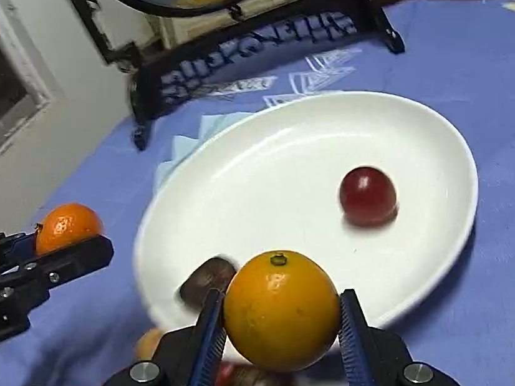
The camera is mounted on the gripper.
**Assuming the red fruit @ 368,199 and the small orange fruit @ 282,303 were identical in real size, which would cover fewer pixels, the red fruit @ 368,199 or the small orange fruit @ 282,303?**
The red fruit.

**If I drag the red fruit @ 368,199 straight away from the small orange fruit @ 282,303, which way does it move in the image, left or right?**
Right.

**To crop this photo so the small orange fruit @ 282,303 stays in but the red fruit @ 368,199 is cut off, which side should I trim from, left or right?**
Right.

